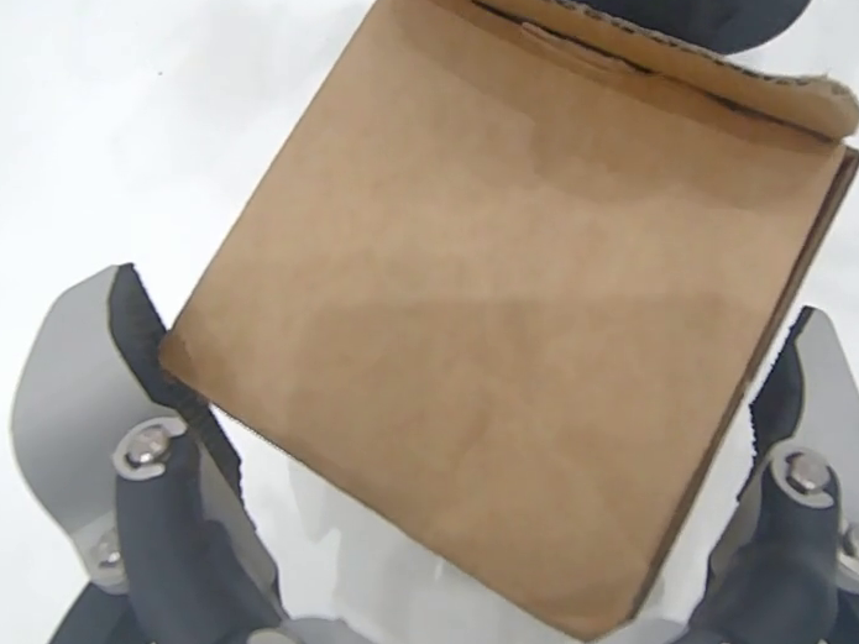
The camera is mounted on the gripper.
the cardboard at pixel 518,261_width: 3.2 inches
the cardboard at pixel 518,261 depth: 3.5 inches
